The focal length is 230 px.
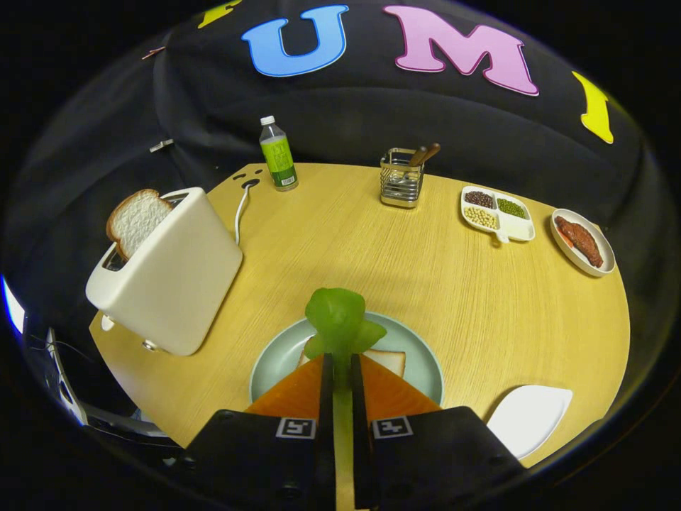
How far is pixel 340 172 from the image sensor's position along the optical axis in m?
0.592

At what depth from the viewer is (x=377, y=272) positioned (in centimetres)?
32.8

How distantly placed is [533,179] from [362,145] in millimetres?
503

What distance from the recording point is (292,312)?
292 millimetres

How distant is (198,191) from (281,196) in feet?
0.907

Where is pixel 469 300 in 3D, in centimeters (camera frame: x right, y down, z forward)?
(17.3, 6.8, 27.3)

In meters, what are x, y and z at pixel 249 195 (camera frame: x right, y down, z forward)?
(-0.238, -0.181, 0.559)

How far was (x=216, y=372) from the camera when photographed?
0.231 metres

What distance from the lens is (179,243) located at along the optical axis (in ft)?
0.752

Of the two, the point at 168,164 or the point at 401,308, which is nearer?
the point at 401,308

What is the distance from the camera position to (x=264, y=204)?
50.6 cm

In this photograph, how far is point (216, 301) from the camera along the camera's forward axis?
29.4 centimetres

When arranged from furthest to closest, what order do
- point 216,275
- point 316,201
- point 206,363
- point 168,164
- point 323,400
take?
point 168,164 → point 316,201 → point 216,275 → point 206,363 → point 323,400

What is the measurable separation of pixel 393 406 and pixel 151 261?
10.28 inches

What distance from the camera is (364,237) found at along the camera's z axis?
1.265 ft

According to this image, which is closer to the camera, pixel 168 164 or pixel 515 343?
pixel 515 343

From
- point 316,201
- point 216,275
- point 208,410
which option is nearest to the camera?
point 208,410

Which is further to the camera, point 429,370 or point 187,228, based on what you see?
point 187,228

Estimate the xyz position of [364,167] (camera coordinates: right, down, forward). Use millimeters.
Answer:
(66, -279, 602)

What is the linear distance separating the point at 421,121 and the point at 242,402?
28.15 inches

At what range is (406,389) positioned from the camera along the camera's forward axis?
92 millimetres

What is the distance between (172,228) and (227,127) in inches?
27.35

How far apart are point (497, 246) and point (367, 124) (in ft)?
1.548
